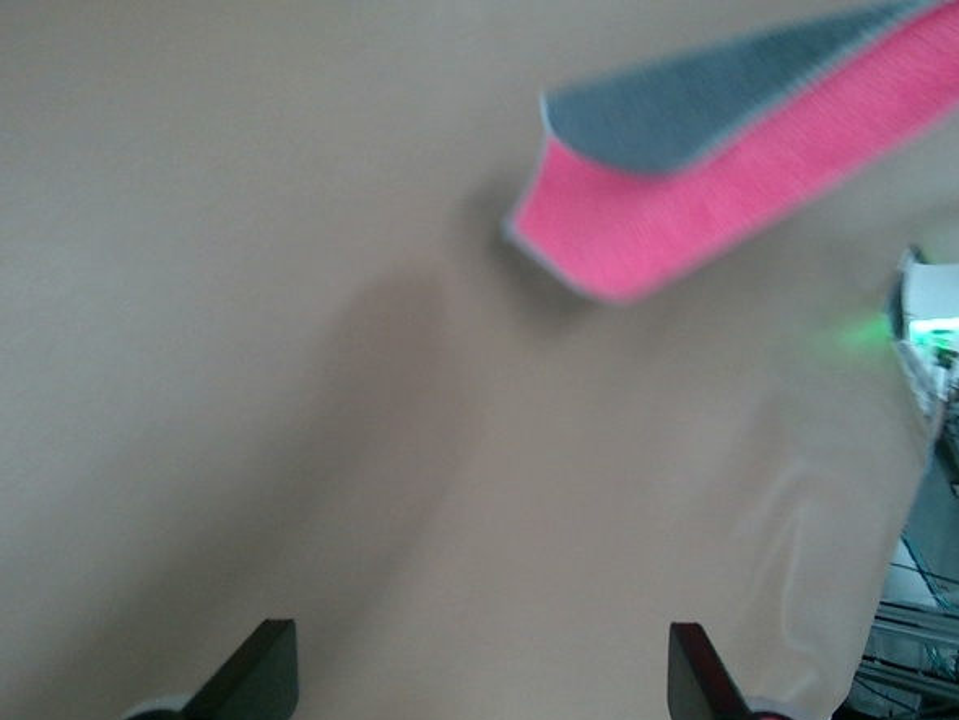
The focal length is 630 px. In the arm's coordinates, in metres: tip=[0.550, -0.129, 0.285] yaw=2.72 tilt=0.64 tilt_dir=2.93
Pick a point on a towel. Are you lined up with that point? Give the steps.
Towel: pixel (746, 153)
Spot straight below the gripper: (244, 513)
Offset right in the picture: about 0.191 m
Offset up in the picture: about 0.190 m
Picture right, in the arm's axes = (cos(yaw), sin(yaw)) = (cos(2.72), sin(2.72)) = (-0.912, 0.409)
Picture up, in the arm's axes = (-sin(yaw), cos(yaw)) = (-0.409, -0.912)
Move = offset right * picture right + offset up * picture up = 0.191 * (-0.912, 0.409) + 0.190 * (-0.409, -0.912) = (-0.252, -0.095) m
Goal = tip + move = (0.550, -0.129) + (-0.252, -0.095) = (0.298, -0.224) m
Length of the move = sqrt((-0.252)^2 + (-0.095)^2) = 0.269 m
Lined up (within 0.02 m)? 0.269 >= 0.02, so no
